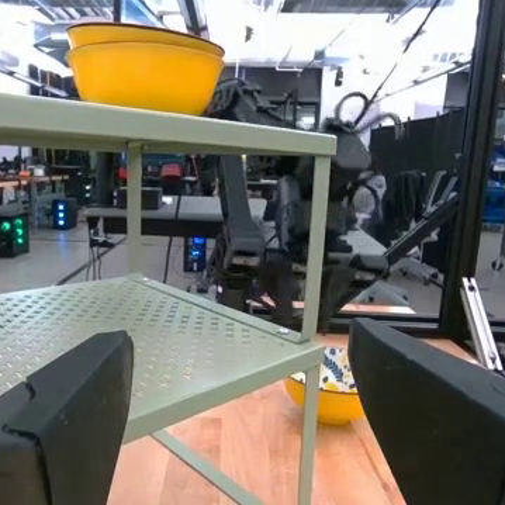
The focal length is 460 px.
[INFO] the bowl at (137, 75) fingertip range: 25.0 centimeters.
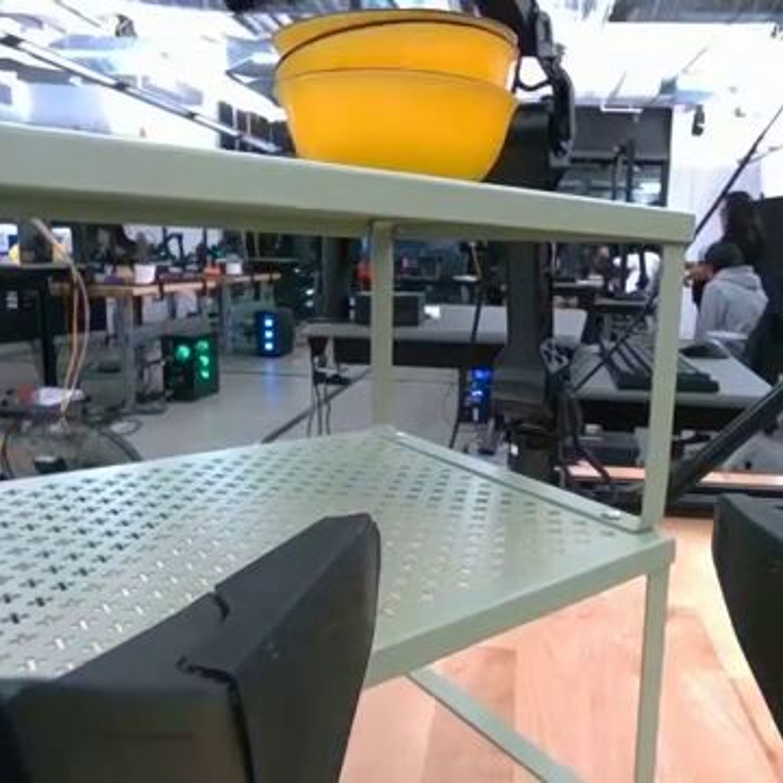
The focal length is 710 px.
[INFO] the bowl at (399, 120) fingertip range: 25.1 centimeters.
